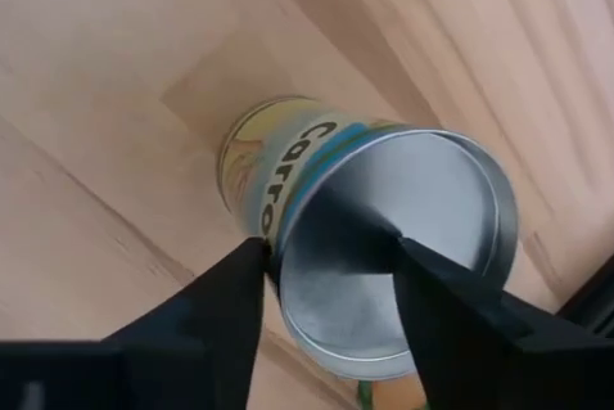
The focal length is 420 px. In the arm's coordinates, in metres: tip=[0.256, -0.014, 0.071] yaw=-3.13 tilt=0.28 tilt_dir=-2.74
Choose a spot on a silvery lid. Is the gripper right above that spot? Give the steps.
Silvery lid: at (428, 202)
Going straight down, the gripper lands at: (333, 252)
Error right in the image ≈ 0.024 m
Error up in the image ≈ 0.014 m
Image right, in the arm's axes = (cos(yaw), sin(yaw)) = (cos(-3.13), sin(-3.13)) = (-1.000, -0.012)
Image up, in the arm's axes = (-sin(yaw), cos(yaw)) = (0.012, -1.000)
Move = error right × image right + error up × image up = 0.024 × (-1.000, -0.012) + 0.014 × (0.012, -1.000) = (-0.024, -0.014) m
Goal = tip + move = (0.256, -0.014) + (-0.024, -0.014) = (0.232, -0.028) m
Distance to move = √((-0.024)² + (-0.014)²) = 0.028 m
Lined up (within 0.02 m)? 0.028 ≥ 0.02, so no
